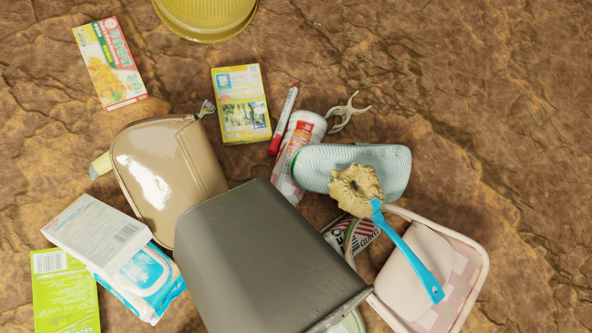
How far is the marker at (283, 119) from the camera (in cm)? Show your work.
Edge pixels: (295, 84), (271, 155)
Actual size across the line of sight ≈ 13.2 cm
Size in pixels = sqrt((295 - 271)^2 + (155 - 84)^2) = 75 px
Focal length ≈ 420 px
Distance from the camera = focal length * actual size / size in pixels = 420 * 13.2 / 75 = 73.9 cm
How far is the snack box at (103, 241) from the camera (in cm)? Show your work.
Edge pixels: (64, 209), (132, 257)
Actual size across the line of sight ≈ 12.3 cm
Size in pixels = sqrt((132 - 64)^2 + (257 - 209)^2) = 83 px
Distance from the camera = focal length * actual size / size in pixels = 420 * 12.3 / 83 = 62.2 cm
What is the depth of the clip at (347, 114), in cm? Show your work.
Edge pixels: (330, 134), (370, 105)
Actual size across the line of sight ≈ 9.0 cm
Size in pixels = sqrt((370 - 330)^2 + (134 - 105)^2) = 49 px
Distance from the camera = focal length * actual size / size in pixels = 420 * 9.0 / 49 = 77.1 cm
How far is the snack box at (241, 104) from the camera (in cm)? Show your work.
Edge pixels: (234, 65), (247, 143)
Actual size across the line of sight ≈ 14.0 cm
Size in pixels = sqrt((247 - 234)^2 + (143 - 65)^2) = 79 px
Distance from the camera = focal length * actual size / size in pixels = 420 * 14.0 / 79 = 74.4 cm
